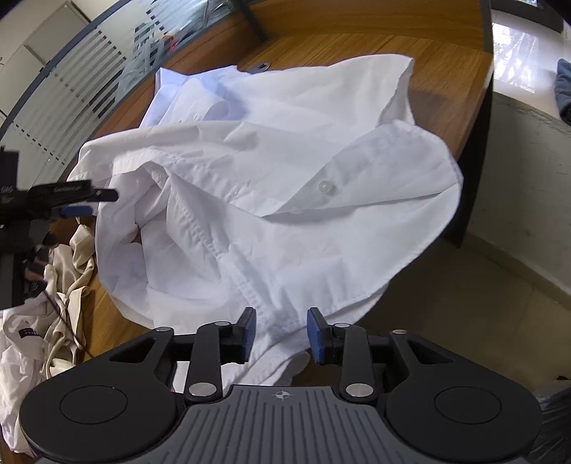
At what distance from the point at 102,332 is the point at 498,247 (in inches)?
41.74

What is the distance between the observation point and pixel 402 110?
0.227 m

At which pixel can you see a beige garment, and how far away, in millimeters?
(71, 271), 430 millimeters

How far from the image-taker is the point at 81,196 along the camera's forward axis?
265 millimetres

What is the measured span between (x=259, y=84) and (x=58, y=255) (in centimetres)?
52.9

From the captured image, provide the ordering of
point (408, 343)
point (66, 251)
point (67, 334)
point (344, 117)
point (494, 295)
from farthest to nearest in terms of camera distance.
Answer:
point (494, 295) > point (66, 251) > point (67, 334) > point (344, 117) > point (408, 343)

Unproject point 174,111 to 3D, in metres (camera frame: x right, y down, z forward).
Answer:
(-0.182, -0.237, 0.385)

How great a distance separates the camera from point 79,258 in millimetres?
413

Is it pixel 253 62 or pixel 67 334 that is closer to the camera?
pixel 67 334

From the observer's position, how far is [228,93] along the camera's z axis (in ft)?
1.325

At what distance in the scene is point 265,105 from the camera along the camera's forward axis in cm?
35.8

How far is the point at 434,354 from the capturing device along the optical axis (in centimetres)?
7.1

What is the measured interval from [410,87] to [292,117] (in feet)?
0.563

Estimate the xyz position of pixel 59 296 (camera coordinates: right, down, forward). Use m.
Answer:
(-0.409, 0.080, 0.363)

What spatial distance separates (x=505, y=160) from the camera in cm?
42.9

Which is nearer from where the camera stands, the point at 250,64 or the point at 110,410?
the point at 110,410

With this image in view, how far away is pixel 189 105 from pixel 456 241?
893mm

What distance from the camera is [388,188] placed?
204 millimetres
